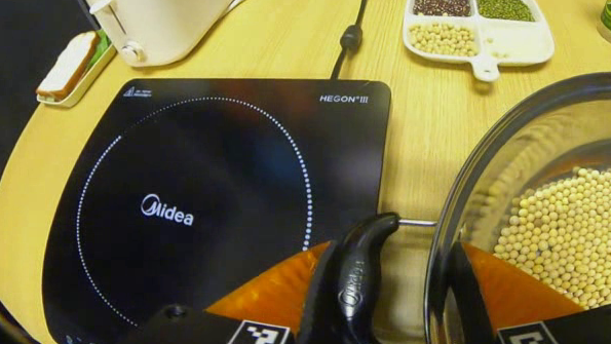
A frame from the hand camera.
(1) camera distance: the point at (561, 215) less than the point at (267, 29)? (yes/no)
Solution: yes
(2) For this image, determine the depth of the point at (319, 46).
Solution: 31.6 centimetres
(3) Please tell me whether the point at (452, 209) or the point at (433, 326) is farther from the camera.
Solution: the point at (452, 209)
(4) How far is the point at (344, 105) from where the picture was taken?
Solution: 20.6 centimetres
